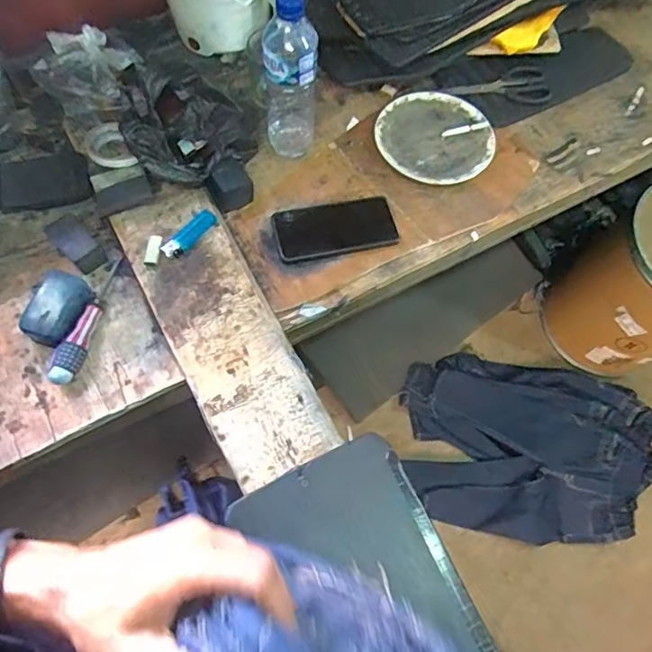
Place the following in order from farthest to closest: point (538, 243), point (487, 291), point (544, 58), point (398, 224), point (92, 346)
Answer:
point (538, 243), point (487, 291), point (544, 58), point (398, 224), point (92, 346)

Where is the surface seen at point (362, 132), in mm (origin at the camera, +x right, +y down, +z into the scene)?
(55, -291, 800)

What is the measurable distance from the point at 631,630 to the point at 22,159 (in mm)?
1544

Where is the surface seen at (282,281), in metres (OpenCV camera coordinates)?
(-0.057, -0.058, 0.687)

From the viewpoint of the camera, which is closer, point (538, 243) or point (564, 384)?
point (564, 384)

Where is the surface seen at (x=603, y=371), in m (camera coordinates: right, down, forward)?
(0.798, 0.131, 1.525)

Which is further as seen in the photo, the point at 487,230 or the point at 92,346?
the point at 487,230

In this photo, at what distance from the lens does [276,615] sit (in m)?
0.292

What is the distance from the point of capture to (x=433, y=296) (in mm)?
1398

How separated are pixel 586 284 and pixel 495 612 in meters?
0.933

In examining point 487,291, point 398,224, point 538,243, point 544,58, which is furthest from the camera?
point 538,243

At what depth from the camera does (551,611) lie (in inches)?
50.49

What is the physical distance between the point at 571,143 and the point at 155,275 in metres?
0.644

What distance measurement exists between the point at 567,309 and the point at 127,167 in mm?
1322

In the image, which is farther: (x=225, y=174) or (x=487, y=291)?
(x=487, y=291)

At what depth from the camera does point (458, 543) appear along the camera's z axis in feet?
4.534

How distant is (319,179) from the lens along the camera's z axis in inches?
29.45

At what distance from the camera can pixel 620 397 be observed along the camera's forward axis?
1.484 m

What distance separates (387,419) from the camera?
1.477 m

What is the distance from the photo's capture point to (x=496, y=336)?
1.586m

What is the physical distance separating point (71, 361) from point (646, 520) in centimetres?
143.5

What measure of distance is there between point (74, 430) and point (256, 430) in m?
0.206

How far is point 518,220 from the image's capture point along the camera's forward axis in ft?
2.514
